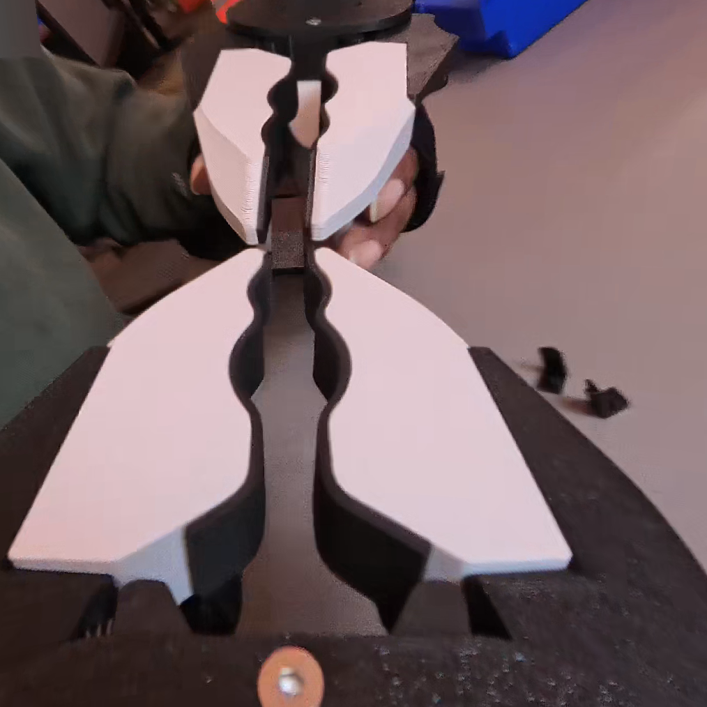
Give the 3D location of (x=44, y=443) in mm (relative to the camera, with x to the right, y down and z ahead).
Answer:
(-43, 12, 75)

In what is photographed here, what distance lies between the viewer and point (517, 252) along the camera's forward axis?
0.911ft

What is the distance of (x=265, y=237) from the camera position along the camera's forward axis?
0.461 ft

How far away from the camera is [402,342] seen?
9.9cm

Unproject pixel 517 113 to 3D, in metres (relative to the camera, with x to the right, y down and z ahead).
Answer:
(0.099, -0.149, 0.344)

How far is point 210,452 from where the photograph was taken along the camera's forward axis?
0.077 metres

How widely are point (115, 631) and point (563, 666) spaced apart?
4.3 centimetres

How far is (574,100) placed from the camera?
1.078ft

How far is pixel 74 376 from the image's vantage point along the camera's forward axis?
0.086 metres

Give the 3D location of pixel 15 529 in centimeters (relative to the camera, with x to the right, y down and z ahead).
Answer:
(-4.0, 2.1, 6.5)

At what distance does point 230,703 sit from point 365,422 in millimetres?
40

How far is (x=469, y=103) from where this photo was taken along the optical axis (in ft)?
1.224

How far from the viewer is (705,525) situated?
0.184 m

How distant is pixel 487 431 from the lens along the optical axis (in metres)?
0.084
